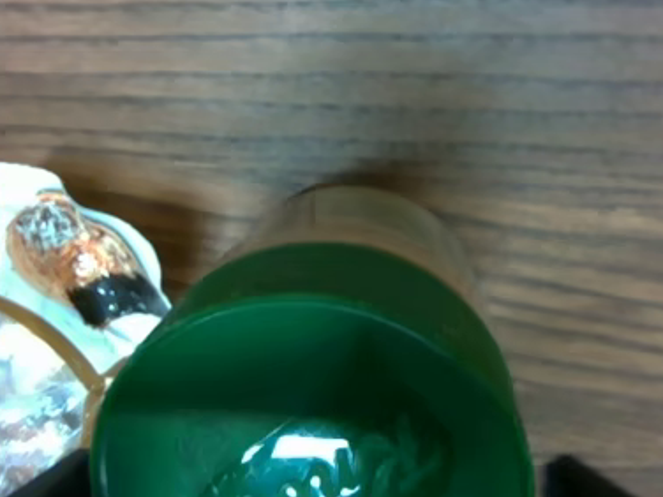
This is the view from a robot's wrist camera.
Who's closer to the camera, the spot at (327, 393) or the spot at (145, 46)?
It looks like the spot at (327, 393) is nearer.
At what distance from the camera does the spot at (309, 13) appear in mm?
Close to 143 mm.
Determine whether the spot at (240, 316) is positioned at a distance of less than 200 mm from the camera. True or false?
True.
From the camera, how far is the spot at (401, 185) in mm?
Approximately 151 mm.
quick check: the spot at (145, 143) or the spot at (491, 432) closer to cam?
That would be the spot at (491, 432).
I need the actual distance from the spot at (401, 185) to the spot at (240, 316), not the on-screen one. Measure in mm.
They're about 87 mm apart.
